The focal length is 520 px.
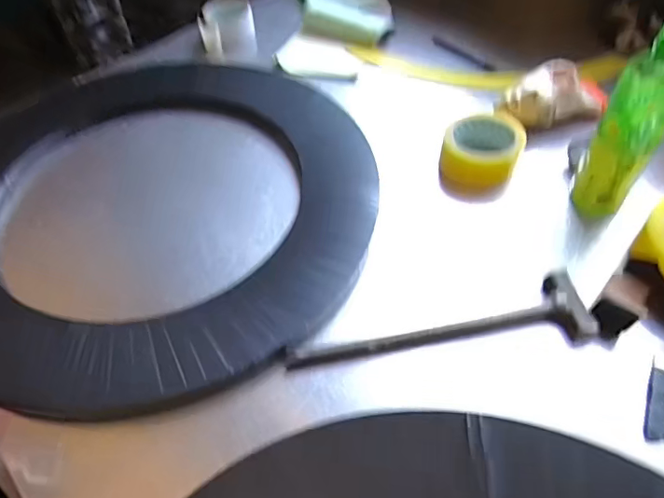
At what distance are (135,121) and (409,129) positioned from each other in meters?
0.41

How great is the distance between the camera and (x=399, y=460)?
41.4cm

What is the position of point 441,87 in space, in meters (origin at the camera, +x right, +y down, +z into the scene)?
(0.175, -0.260, 0.857)

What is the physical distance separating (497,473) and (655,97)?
0.39m

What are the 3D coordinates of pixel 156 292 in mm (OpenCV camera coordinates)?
(-192, 47, 559)

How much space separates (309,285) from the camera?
1.815 feet

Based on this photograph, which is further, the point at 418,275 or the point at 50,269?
the point at 418,275

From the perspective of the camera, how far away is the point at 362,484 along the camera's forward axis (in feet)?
1.34

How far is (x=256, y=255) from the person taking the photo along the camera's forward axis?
0.60 meters

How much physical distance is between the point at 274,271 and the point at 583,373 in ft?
1.07

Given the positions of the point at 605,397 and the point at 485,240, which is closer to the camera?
the point at 605,397

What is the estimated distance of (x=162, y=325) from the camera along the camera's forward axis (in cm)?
52.3

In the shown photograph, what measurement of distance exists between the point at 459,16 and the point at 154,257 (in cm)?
71.6

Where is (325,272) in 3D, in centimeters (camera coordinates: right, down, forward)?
(-0.8, 2.5, 56.2)

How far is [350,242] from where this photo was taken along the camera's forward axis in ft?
1.91

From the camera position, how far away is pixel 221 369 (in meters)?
0.49

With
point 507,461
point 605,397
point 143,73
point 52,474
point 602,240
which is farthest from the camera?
point 143,73

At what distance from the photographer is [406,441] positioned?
0.42m

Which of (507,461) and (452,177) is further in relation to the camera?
(452,177)

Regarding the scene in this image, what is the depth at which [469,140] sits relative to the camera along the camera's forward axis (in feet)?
2.26

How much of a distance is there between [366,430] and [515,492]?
0.375ft

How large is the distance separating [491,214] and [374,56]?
0.36 meters

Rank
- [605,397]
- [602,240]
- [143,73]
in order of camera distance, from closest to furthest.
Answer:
[605,397]
[602,240]
[143,73]
